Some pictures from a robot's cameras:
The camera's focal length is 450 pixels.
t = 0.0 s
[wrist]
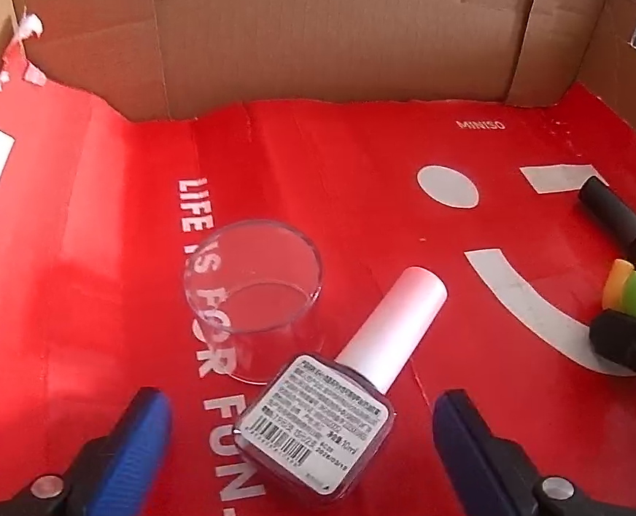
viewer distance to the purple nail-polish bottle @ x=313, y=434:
10.5 centimeters
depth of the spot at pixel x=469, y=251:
18.1 centimeters
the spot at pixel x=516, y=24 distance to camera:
23.1 centimeters
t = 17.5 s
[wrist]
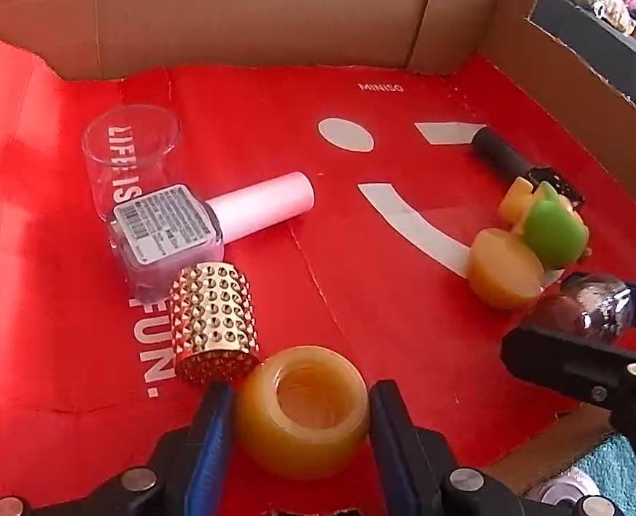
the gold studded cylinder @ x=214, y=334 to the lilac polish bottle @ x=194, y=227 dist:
4.2 centimeters
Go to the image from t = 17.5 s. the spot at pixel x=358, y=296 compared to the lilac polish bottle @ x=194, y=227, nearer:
the lilac polish bottle @ x=194, y=227
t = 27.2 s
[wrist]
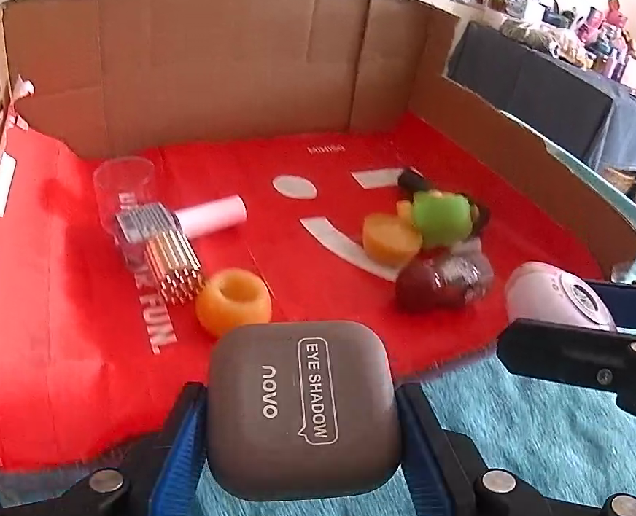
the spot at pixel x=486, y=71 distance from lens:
132.6 centimeters
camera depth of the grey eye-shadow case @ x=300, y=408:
10.3 centimeters
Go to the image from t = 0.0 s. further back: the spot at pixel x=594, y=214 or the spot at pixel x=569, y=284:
the spot at pixel x=594, y=214
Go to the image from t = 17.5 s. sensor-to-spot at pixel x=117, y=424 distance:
11.7 centimeters
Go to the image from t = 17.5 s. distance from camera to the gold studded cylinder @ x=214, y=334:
12.0 centimeters
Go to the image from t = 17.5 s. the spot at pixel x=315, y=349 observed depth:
11.6 centimeters
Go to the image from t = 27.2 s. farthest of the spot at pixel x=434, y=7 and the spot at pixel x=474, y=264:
the spot at pixel x=434, y=7
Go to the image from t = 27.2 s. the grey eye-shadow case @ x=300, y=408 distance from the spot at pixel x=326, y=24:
32.2 centimeters
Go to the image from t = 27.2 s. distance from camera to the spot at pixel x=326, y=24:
33.2 centimeters
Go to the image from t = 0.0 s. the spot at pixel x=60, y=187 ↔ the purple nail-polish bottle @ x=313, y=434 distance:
13.2 centimeters
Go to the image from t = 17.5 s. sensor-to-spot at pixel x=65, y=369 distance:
12.0 centimeters
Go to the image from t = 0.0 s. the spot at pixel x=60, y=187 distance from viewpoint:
15.5 centimeters
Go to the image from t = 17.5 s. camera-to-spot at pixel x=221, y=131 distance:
21.4 centimeters
